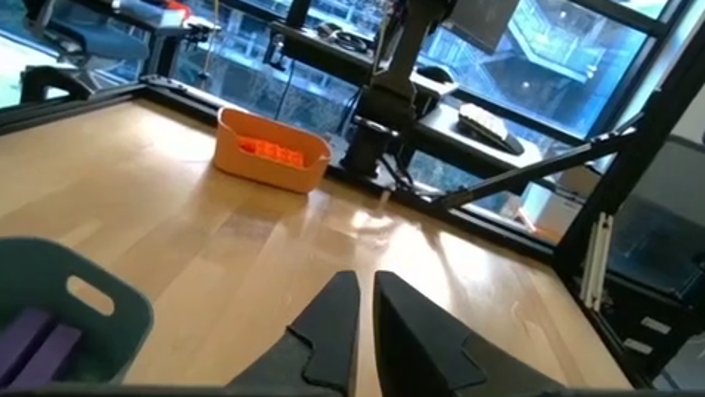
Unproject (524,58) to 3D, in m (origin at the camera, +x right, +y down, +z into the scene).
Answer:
(1.201, -0.985, 3.455)

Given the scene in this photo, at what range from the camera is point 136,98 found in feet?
2.362

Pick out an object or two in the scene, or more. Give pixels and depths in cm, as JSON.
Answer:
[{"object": "orange-red blocks", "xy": [275, 151], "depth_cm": 62.6}]

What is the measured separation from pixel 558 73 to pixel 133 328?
369.1 centimetres

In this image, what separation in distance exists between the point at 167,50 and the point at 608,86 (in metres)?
2.948

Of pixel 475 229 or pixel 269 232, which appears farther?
pixel 475 229

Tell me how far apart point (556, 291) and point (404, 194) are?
10.17 inches

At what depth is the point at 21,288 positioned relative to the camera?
0.257 metres

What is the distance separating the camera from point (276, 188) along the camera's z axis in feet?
2.031

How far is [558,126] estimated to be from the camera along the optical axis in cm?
356.3

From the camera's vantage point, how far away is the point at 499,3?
1267 mm

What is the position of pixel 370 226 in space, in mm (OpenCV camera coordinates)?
(23, 37, 633)

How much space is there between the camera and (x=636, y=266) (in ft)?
7.411

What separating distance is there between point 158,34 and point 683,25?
3158 millimetres

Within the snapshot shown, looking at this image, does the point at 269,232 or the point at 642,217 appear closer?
the point at 269,232

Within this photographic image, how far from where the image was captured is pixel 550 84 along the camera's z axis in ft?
11.449

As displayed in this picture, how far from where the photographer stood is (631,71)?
3.388 meters

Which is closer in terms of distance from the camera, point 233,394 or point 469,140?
point 233,394
